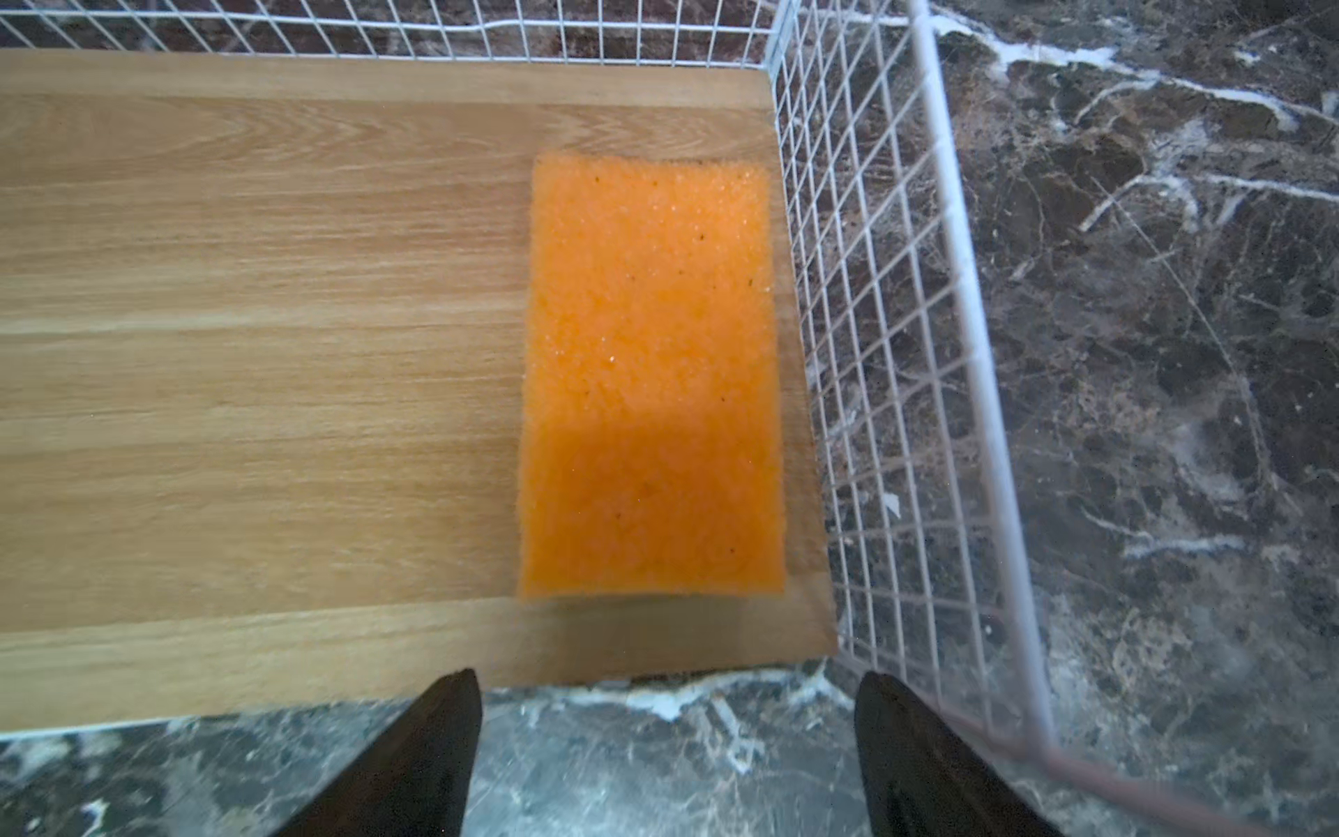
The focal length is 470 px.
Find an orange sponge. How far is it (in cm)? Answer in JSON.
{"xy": [653, 377], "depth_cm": 12.9}
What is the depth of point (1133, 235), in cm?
19.0
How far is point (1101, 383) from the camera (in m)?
0.18
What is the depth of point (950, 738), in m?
0.07
